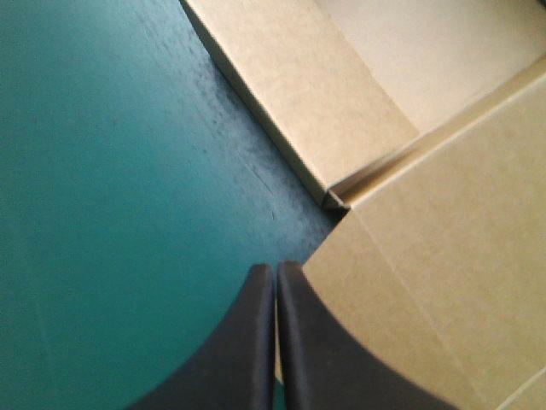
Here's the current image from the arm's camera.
range delta point [62, 196] minus point [366, 381]: 0.304 meters
sensor-to-teal-green cover at [103, 214] distance: 0.363 meters
camera range to point [52, 280]: 0.357 meters
point [248, 223] range from camera: 0.355 meters
point [118, 213] depth from viewpoint: 0.363 meters
viewer distance to point [330, 218]: 0.351 meters
distance point [330, 218] to the teal-green cover at [103, 214]: 0.193 meters
